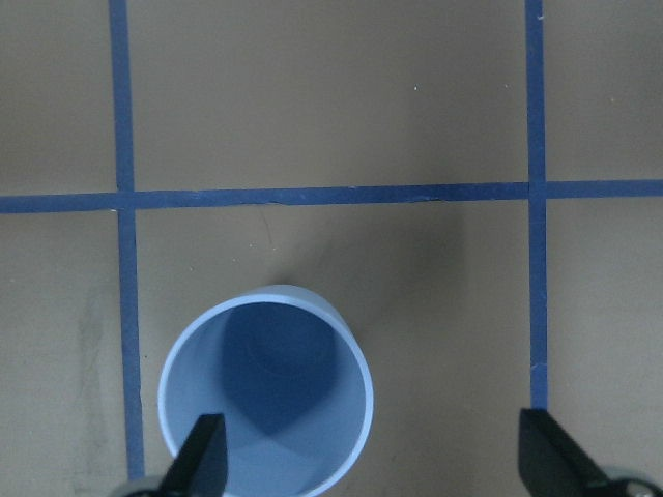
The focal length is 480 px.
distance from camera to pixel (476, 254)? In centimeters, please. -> 27.5 cm
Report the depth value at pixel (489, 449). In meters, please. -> 0.281 m
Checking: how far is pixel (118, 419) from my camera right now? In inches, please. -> 11.0 in
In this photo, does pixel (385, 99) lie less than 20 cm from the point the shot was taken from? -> no
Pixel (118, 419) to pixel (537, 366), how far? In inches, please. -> 9.6 in
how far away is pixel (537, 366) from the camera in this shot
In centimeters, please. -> 27.9 cm
